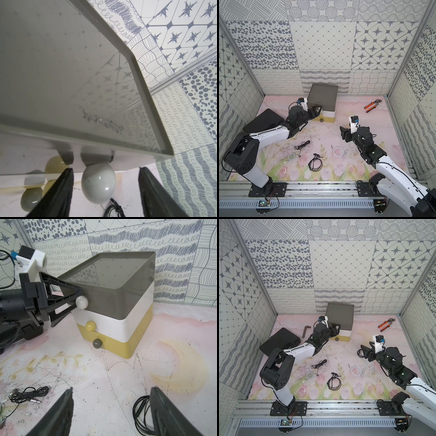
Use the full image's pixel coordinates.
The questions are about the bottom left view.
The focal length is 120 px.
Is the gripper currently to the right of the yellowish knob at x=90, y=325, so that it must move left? Yes
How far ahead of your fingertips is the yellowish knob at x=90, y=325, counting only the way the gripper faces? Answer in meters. 0.231
